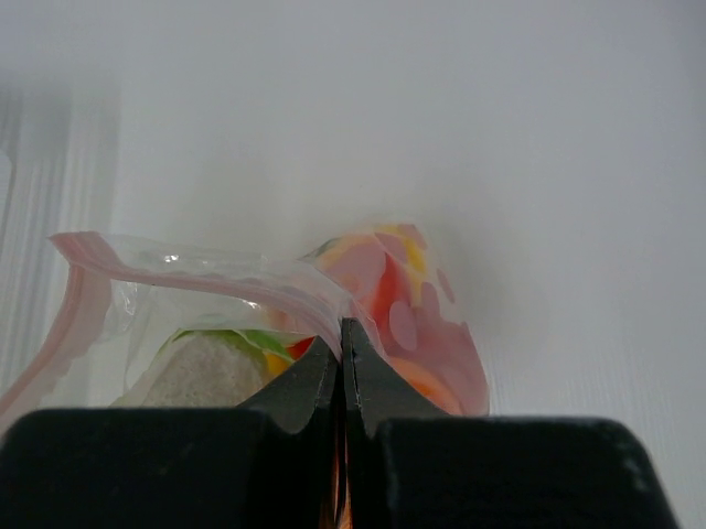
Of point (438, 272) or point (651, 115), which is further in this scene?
point (651, 115)

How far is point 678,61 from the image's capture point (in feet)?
1.328

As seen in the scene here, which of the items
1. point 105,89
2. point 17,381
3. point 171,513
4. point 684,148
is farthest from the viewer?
point 105,89

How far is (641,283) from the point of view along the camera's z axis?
1.170ft

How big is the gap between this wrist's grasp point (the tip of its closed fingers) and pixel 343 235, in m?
0.229

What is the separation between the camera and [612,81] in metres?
0.401

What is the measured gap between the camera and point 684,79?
1.313 feet

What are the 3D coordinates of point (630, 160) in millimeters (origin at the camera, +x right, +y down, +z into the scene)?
(248, -97, 382)

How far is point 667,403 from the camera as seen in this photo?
335mm

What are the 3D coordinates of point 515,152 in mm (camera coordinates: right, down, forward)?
(146, -104, 385)

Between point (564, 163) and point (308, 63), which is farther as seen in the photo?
point (308, 63)

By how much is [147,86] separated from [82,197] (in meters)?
0.123

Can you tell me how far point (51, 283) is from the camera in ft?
1.214

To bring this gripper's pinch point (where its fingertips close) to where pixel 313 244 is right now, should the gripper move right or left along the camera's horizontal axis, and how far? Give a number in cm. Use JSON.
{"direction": "left", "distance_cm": 3.0}

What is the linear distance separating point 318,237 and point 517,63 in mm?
253

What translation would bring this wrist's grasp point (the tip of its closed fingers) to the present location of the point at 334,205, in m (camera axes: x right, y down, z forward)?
(-0.012, -0.075, 0.230)

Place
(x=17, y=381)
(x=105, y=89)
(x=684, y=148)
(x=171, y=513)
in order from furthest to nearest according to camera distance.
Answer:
(x=105, y=89) > (x=684, y=148) > (x=17, y=381) > (x=171, y=513)

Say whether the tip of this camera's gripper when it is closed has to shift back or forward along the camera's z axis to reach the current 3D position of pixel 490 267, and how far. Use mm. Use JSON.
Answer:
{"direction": "forward", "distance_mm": 214}

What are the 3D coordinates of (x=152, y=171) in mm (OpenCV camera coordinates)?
(-182, -88, 390)

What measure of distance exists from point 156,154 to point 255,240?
128 millimetres

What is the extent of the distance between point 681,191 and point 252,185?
14.90 inches

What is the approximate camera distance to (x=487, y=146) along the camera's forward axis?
0.387 m

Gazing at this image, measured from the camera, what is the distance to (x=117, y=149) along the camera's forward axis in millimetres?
396

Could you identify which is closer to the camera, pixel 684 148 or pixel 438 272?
pixel 438 272

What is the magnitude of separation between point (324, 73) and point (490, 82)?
0.156 m

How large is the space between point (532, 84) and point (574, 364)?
0.256 meters

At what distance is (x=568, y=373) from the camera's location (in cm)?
34.2
